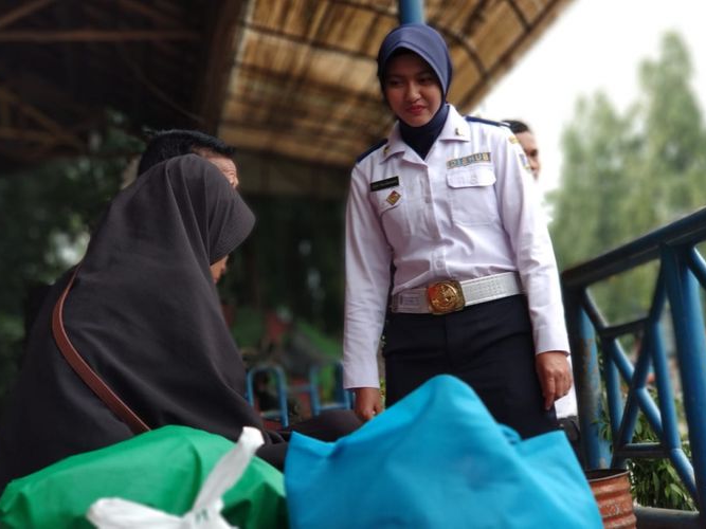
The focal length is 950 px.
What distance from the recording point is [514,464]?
161 cm

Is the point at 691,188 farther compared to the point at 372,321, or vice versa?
the point at 691,188

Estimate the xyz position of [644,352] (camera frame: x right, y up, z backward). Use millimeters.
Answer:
(1079, -328, -3510)

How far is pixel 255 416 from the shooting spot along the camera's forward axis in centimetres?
217

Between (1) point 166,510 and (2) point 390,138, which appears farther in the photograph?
(2) point 390,138

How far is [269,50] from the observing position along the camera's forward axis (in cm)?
765

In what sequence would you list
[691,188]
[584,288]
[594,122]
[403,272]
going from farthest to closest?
[594,122] > [691,188] > [584,288] > [403,272]

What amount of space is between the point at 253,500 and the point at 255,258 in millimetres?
10582

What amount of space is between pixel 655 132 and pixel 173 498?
30135 mm

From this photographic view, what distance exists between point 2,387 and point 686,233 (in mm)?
6809

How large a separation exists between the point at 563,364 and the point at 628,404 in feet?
4.43

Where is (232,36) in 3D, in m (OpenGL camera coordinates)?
(-0.72, 1.35, -5.66)

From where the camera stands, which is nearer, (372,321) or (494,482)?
(494,482)

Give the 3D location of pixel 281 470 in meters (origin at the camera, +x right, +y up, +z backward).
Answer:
(-0.16, -0.45, -2.09)

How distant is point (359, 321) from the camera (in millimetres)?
2723

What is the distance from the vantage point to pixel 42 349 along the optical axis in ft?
7.00

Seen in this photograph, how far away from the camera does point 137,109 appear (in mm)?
7952

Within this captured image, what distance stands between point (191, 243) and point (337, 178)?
9.78 m

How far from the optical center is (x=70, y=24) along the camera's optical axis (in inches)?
307

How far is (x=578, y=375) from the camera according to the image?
4.14 m

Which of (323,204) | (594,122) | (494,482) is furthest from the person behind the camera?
(594,122)

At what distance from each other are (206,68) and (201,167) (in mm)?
4037

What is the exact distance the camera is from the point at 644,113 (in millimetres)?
30991
